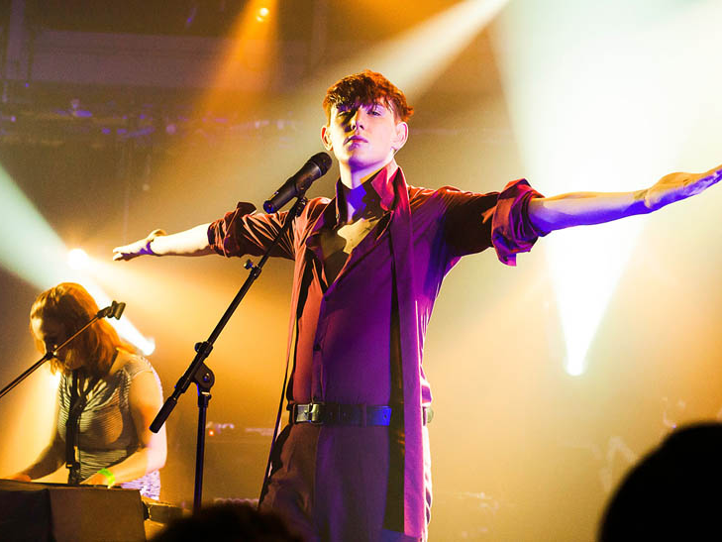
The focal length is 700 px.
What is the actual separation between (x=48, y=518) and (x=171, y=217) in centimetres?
515

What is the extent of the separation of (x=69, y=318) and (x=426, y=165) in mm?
3706

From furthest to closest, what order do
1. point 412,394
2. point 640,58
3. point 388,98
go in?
point 640,58 > point 388,98 > point 412,394

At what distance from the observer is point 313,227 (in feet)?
8.04

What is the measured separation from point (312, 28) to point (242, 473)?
4199mm

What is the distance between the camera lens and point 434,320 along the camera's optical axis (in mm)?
6826

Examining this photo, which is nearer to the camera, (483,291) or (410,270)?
(410,270)

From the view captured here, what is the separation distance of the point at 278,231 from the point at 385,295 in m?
0.70

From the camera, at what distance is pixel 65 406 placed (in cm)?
391

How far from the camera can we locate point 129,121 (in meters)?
6.53

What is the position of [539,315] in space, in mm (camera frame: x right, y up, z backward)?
(1678, -419, -6615)

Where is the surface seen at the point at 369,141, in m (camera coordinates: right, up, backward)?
(0.03, 0.45, -2.44)

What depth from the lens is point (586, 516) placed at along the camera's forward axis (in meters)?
6.07

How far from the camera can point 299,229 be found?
2548 mm

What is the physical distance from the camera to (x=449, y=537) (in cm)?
563

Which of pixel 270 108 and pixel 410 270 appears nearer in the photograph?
pixel 410 270

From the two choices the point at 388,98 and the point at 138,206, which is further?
the point at 138,206

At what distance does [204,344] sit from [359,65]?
4.65 metres

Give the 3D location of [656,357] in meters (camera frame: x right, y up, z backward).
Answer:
(2.69, -0.79, -6.43)

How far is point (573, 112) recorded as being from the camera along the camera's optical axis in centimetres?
629

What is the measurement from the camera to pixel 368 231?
7.67ft

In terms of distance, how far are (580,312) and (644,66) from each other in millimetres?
2208

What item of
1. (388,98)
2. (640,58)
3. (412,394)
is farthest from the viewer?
(640,58)
